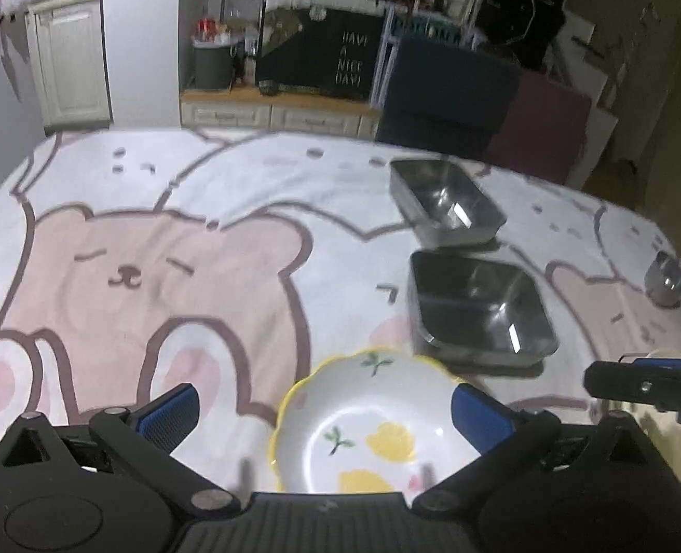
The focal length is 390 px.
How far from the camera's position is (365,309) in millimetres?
343

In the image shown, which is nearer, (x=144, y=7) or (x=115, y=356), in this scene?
(x=115, y=356)

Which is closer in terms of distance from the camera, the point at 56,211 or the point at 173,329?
the point at 173,329

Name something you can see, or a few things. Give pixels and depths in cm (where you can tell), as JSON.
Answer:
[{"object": "table", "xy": [120, 209], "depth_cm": 38.1}, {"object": "small steel cup", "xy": [666, 279]}]

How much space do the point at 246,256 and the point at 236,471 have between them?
0.203 m

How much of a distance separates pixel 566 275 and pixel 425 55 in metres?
0.825

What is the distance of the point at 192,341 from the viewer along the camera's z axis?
289mm

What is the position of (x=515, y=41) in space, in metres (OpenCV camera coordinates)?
(0.901, -1.215, 1.577)

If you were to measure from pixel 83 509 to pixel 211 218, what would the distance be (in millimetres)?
374

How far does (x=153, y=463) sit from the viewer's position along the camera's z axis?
0.067 metres

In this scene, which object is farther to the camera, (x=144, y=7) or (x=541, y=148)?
(x=541, y=148)

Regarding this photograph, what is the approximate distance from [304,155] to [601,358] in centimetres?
45.2

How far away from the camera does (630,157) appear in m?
2.479

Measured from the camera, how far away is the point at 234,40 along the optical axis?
1741mm

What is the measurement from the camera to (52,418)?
0.216 meters

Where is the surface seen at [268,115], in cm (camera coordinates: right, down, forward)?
(-38.5, -88.0, 195.6)

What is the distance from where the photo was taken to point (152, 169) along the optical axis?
0.443 m

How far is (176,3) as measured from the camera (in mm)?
1425
